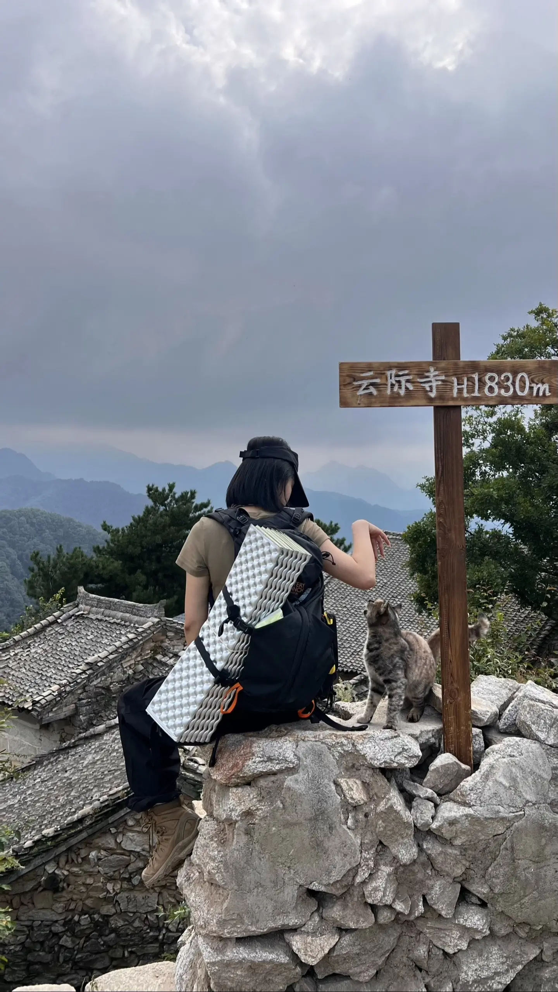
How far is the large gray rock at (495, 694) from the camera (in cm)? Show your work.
Edges: (478, 676), (511, 700)
Physical span ≈ 25.1 cm
Span in pixels = √((511 − 478)² + (700 − 676)²) = 41 px
Focal length ≈ 710 px
Depth = focal length × physical span / span in pixels = 710 × 25.1 / 41 = 434.7 cm
